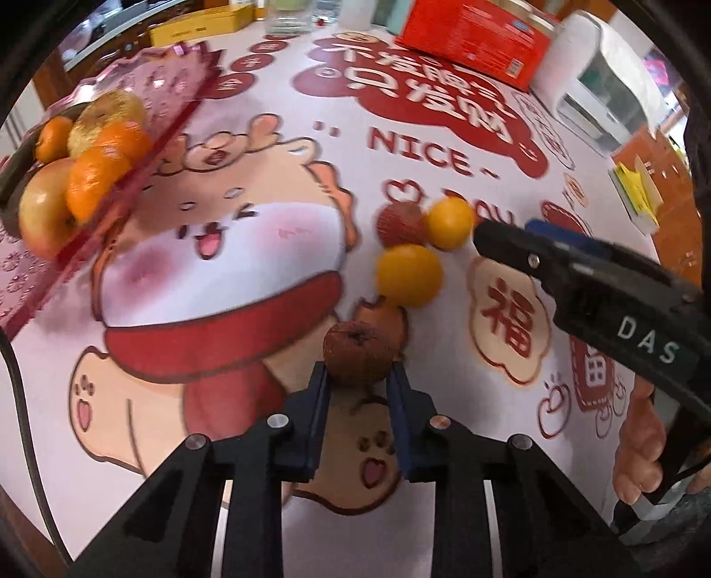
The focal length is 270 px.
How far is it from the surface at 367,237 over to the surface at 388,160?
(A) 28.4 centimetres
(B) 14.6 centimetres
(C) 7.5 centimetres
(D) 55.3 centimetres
(C) 7.5 centimetres
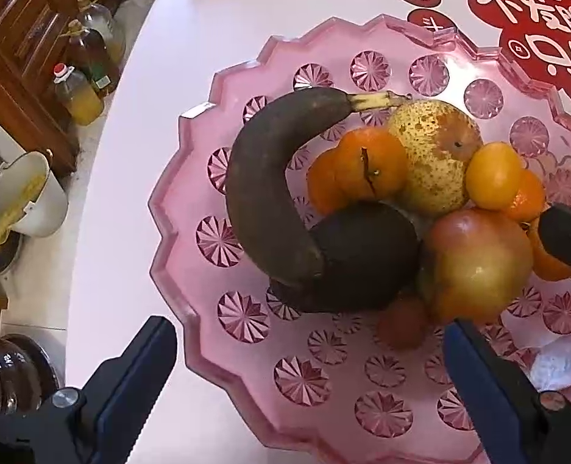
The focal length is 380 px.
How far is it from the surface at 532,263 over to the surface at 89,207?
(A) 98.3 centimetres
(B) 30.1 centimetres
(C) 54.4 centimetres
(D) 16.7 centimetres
(B) 30.1 centimetres
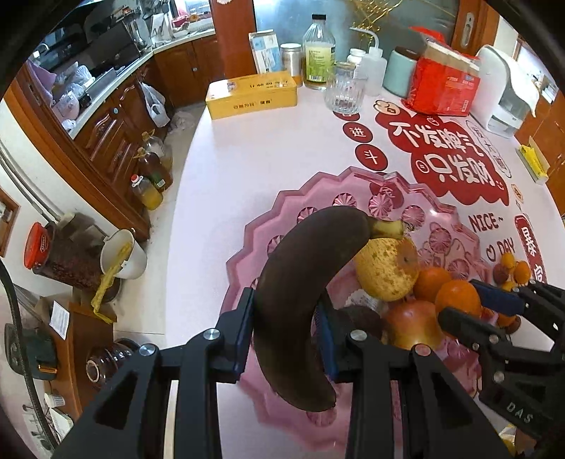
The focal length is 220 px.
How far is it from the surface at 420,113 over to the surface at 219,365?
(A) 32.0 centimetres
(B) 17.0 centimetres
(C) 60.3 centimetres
(C) 60.3 centimetres
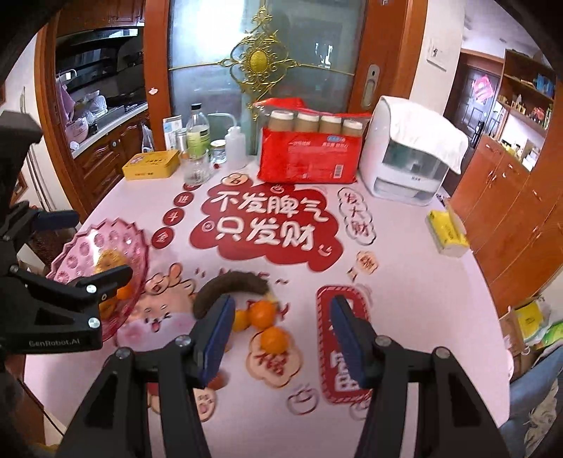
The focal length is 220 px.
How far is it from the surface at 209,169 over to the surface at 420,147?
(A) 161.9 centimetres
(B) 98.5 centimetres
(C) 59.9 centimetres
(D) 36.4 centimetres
(C) 59.9 centimetres
